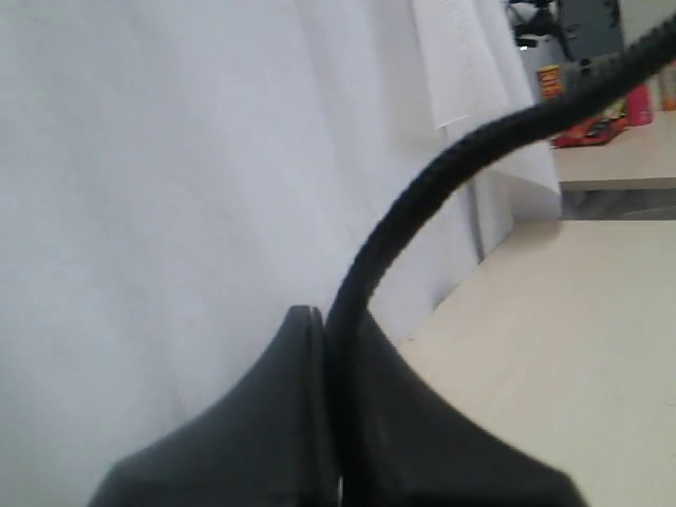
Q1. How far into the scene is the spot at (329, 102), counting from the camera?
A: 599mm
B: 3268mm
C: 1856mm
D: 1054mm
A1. A

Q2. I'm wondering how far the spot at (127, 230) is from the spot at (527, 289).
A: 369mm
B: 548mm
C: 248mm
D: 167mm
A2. B

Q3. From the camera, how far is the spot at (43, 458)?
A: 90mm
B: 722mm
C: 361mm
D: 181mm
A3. C

